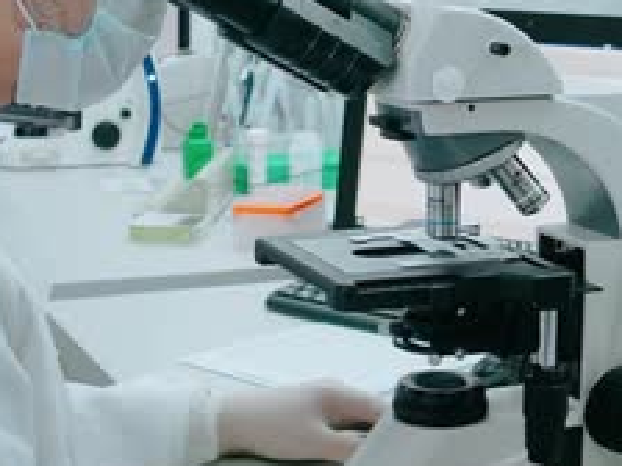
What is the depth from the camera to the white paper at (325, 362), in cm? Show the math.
Edges: (200, 351), (432, 367)
Real size across the line of sight ≈ 24.8 cm
Size in pixels = √((432 - 200)² + (367 - 351)²) = 233 px
Focal length ≈ 1510 px
Depth = focal length · real size / size in pixels = 1510 · 24.8 / 233 = 160.7 cm
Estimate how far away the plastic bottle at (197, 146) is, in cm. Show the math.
Edges: (194, 122), (197, 173)
Real size across the line of sight ≈ 8.5 cm
Size in pixels = √((197 - 194)² + (173 - 122)²) = 51 px
Depth = focal length · real size / size in pixels = 1510 · 8.5 / 51 = 251.7 cm
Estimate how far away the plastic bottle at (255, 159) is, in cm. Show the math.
Edges: (255, 127), (255, 189)
Real size across the line of sight ≈ 10.0 cm
Size in pixels = 189 - 127 = 62 px
Depth = focal length · real size / size in pixels = 1510 · 10.0 / 62 = 243.5 cm
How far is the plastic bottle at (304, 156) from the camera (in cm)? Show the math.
Edges: (307, 130), (304, 186)
Real size across the line of sight ≈ 9.3 cm
Size in pixels = √((307 - 304)² + (186 - 130)²) = 56 px
Depth = focal length · real size / size in pixels = 1510 · 9.3 / 56 = 250.8 cm
